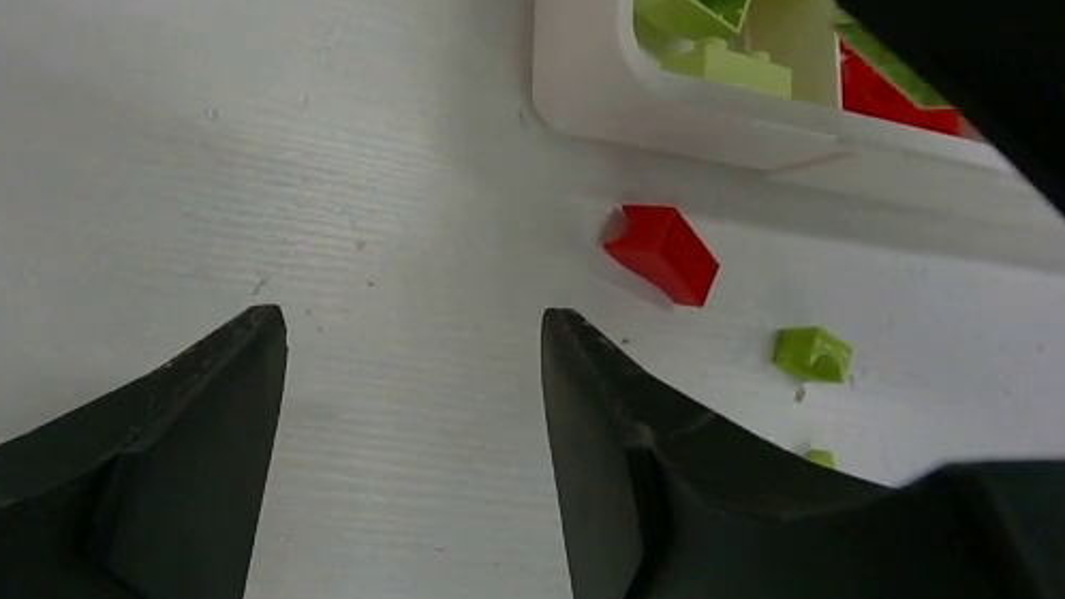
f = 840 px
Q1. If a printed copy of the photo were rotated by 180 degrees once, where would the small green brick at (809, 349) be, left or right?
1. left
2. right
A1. 1

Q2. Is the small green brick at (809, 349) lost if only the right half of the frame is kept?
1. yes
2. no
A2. 2

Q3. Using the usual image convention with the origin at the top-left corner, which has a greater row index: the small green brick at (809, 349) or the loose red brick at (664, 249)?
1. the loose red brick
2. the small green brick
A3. 2

